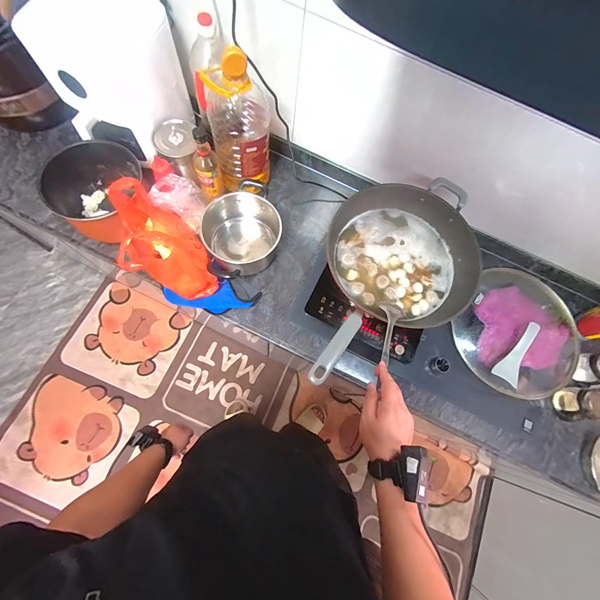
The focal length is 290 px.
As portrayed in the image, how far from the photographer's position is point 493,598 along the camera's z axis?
114.4cm

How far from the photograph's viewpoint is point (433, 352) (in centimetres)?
83.4

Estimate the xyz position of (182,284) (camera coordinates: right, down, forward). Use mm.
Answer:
(-297, -40, 722)

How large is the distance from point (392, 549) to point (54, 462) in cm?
161.2

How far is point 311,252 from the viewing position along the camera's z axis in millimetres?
886

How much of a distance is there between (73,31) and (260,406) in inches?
58.49

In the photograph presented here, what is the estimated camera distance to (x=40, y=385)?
1.446 metres

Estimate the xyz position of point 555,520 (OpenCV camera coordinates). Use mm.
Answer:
(956, 824, 1072)

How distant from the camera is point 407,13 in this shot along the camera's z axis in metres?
0.202

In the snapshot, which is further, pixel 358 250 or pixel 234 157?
pixel 234 157

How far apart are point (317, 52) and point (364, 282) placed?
0.560 m

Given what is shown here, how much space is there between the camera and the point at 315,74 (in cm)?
72.3

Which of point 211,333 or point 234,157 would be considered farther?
point 211,333

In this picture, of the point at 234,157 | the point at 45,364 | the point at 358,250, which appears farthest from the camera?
the point at 45,364

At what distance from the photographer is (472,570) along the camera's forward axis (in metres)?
1.263

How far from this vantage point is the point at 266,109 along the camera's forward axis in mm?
719

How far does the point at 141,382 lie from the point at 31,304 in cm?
81.0

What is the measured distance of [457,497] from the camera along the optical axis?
1410 millimetres

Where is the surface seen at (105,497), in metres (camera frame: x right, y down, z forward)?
(-0.295, 0.299, 0.435)

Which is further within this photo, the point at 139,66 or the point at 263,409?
the point at 263,409

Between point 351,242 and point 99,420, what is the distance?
1500 millimetres

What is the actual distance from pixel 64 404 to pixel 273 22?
5.783ft

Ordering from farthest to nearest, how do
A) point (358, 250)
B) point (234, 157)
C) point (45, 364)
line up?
point (45, 364), point (234, 157), point (358, 250)
